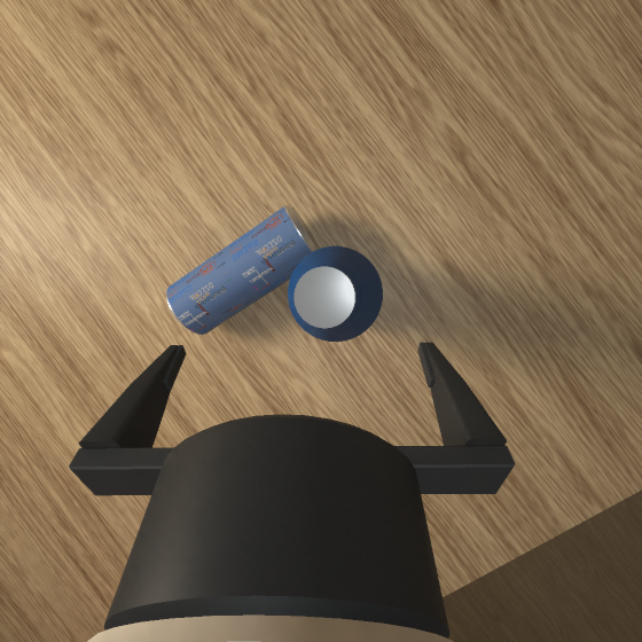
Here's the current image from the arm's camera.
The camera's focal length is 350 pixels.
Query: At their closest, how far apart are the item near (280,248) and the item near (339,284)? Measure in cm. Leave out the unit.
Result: 0.5
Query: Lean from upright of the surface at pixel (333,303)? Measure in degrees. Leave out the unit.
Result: 90
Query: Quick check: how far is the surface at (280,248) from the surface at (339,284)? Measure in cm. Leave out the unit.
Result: 12.2
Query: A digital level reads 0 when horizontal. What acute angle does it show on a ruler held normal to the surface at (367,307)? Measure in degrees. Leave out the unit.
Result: 28
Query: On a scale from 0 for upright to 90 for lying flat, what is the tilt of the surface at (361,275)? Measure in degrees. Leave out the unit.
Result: 28
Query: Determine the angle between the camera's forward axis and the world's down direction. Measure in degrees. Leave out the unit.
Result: 10
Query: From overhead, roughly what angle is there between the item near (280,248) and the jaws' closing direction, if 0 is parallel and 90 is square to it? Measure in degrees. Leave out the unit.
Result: 31
